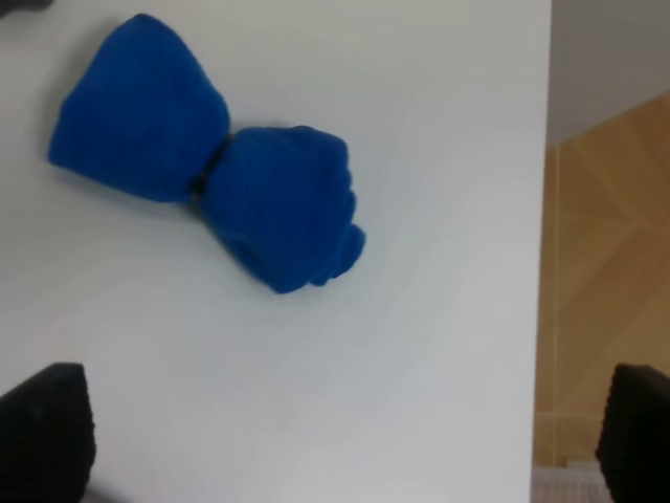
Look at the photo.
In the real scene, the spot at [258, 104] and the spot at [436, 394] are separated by 20.2 centimetres, point to point.
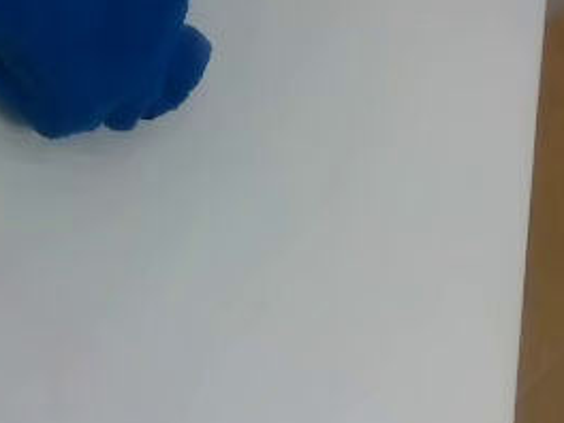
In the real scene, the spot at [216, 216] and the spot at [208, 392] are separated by 5.6 centimetres, point to point.
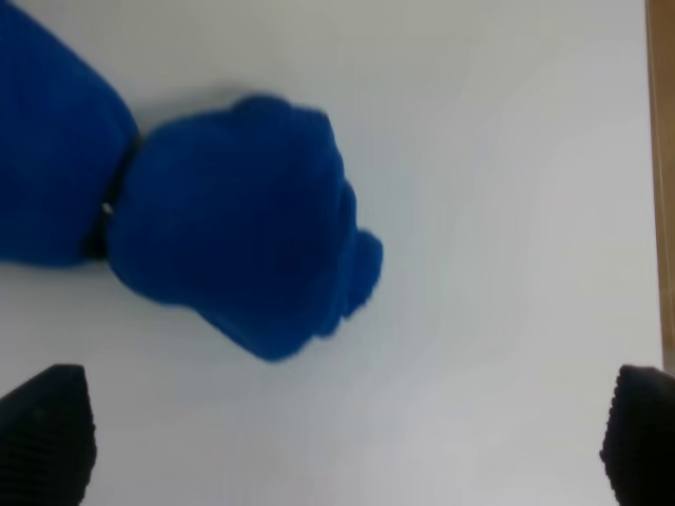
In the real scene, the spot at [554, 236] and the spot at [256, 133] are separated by 14.4 centimetres, point to point.
